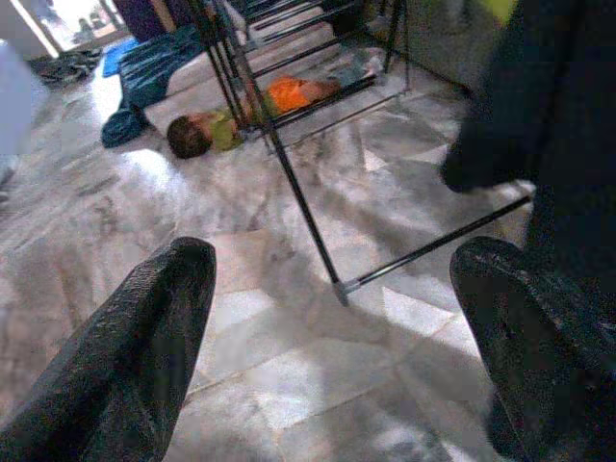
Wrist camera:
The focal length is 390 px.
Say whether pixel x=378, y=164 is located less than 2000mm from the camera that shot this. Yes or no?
yes
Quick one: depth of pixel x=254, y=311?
Depth: 887mm.
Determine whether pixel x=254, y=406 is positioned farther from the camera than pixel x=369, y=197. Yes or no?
no
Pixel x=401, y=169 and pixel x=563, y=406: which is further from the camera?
That's pixel x=401, y=169.
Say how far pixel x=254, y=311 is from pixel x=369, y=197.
Around 409mm.
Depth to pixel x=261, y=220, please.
Estimated at 1062mm.
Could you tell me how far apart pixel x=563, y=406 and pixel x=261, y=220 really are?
About 1018mm apart.
